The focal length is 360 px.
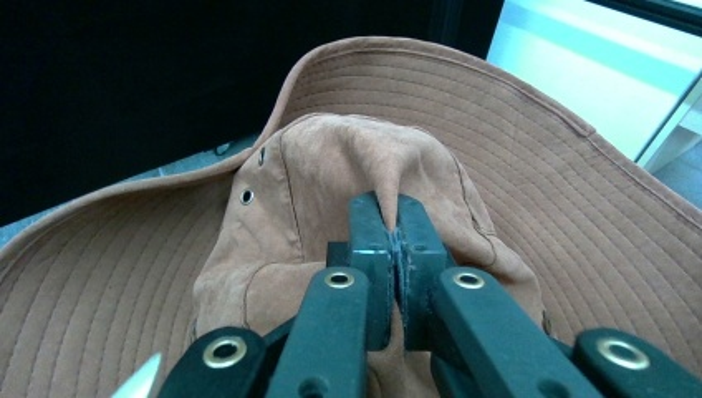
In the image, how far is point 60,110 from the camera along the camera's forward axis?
1006 millimetres

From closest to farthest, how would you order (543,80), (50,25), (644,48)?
1. (50,25)
2. (644,48)
3. (543,80)

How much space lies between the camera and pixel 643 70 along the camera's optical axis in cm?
110.4

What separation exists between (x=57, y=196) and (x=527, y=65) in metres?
1.72

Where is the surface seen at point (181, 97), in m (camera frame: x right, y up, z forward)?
(-0.552, 0.332, 1.171)

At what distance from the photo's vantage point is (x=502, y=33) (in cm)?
134.8

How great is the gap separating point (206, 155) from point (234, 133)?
19.1cm

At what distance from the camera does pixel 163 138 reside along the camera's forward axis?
48.93 inches

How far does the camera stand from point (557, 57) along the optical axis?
4.136 feet

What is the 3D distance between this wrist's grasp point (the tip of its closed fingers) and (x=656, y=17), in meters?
1.20

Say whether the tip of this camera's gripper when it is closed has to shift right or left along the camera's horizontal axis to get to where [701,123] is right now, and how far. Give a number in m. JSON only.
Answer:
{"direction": "right", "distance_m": 1.055}

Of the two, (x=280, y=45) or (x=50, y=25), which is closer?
(x=50, y=25)

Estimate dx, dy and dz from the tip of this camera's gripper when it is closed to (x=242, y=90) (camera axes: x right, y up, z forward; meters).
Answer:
(-0.388, 0.387, 1.151)

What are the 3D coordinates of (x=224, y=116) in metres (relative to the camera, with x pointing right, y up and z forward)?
(-0.458, 0.297, 1.306)

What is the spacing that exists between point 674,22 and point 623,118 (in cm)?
38.8

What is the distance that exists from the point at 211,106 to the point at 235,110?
8.9 centimetres

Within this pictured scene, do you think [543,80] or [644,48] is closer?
[644,48]

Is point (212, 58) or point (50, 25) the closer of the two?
point (50, 25)

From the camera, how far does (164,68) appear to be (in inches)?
42.43

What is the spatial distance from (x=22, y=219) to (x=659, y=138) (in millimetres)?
2114

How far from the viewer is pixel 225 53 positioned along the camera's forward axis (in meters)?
1.14

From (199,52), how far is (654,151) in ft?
4.99

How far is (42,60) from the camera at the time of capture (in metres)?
0.91

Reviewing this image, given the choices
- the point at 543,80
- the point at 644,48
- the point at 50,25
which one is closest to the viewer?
the point at 50,25

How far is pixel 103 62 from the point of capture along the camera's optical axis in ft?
3.21

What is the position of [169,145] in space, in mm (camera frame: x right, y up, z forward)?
(-641, 190, 1273)
